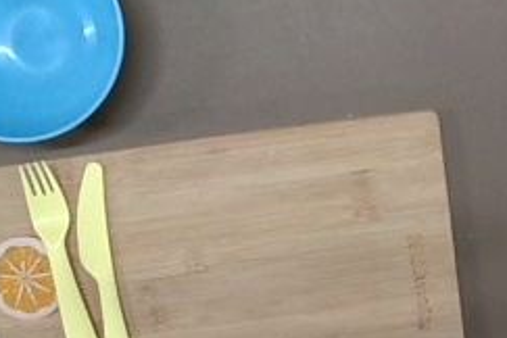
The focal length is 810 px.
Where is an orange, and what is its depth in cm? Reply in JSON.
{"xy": [21, 293], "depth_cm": 55.4}
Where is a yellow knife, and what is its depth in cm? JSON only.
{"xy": [92, 211], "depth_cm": 54.9}
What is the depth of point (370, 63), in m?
0.56
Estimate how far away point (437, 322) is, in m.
0.57
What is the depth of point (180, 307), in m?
0.56
